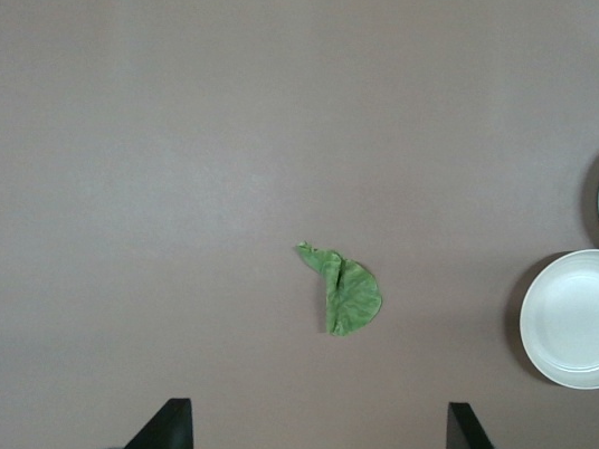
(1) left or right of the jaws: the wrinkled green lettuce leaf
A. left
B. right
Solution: B.
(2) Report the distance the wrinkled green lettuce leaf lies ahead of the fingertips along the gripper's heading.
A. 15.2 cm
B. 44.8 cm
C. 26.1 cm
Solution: B.
